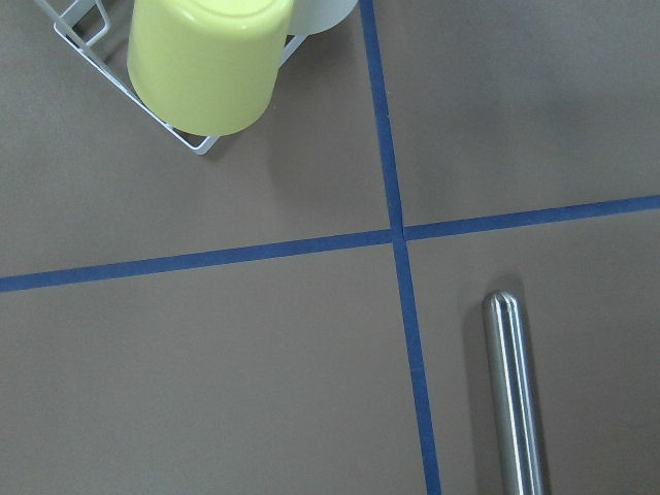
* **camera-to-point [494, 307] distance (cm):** 32
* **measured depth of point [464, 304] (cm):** 33
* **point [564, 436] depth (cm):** 33
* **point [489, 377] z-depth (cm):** 33
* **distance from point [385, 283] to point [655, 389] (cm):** 20
